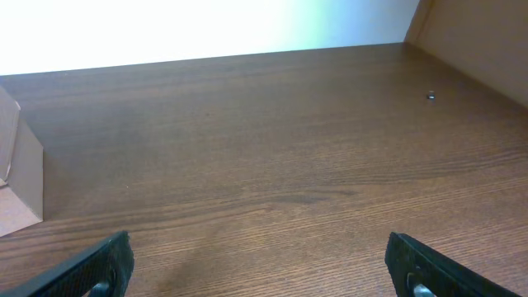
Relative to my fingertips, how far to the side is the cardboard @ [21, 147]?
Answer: Left: 26 centimeters
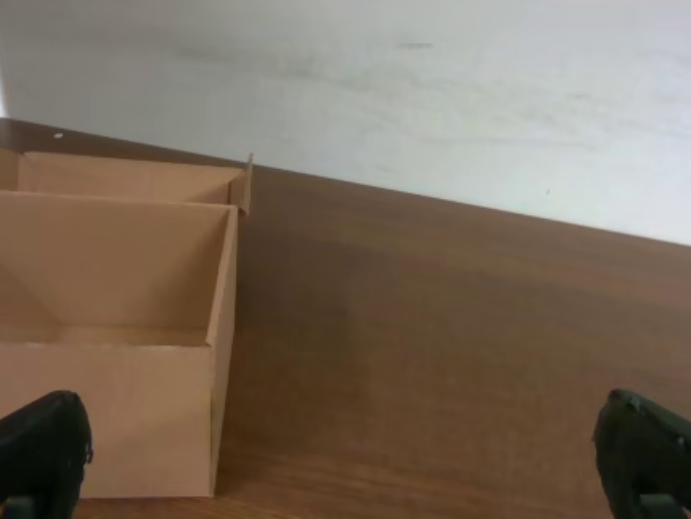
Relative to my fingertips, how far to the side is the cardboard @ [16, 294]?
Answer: Left: 22 centimeters
